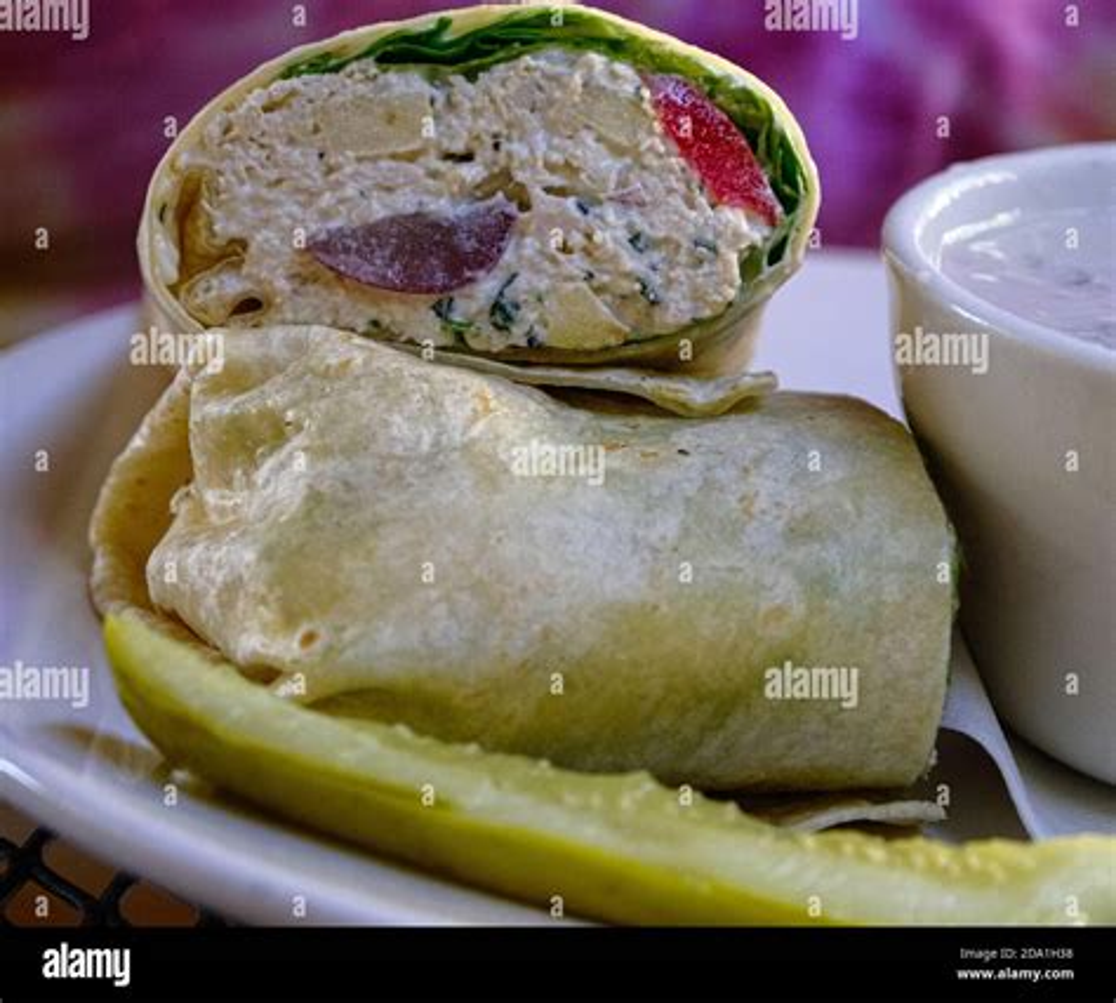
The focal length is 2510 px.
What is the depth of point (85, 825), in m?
0.304
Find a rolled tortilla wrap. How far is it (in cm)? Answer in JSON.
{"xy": [545, 561], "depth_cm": 32.5}
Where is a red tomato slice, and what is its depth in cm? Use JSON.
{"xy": [714, 147], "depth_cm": 37.0}
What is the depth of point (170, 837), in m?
0.298
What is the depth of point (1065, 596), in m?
0.346
